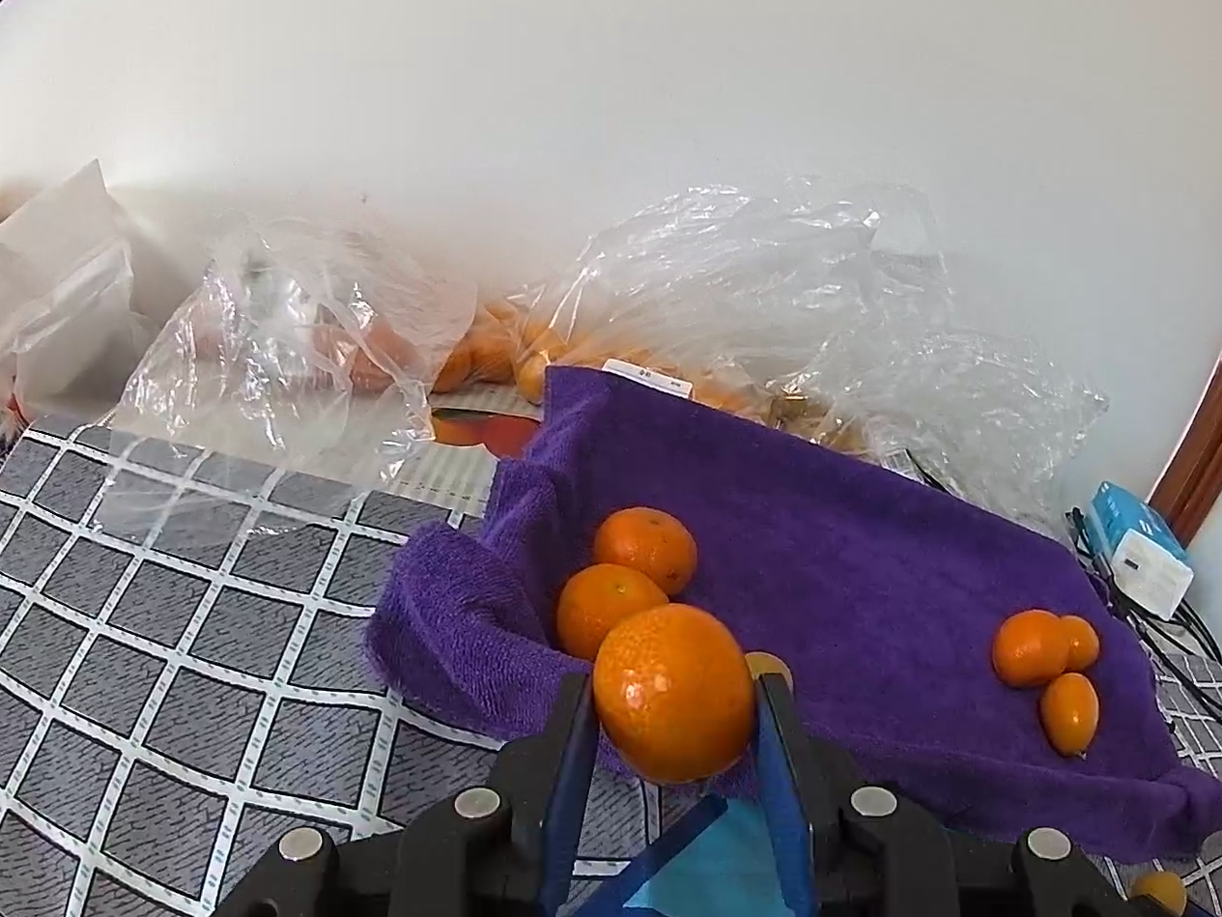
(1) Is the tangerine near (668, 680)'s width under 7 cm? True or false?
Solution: true
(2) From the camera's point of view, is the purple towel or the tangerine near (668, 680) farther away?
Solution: the purple towel
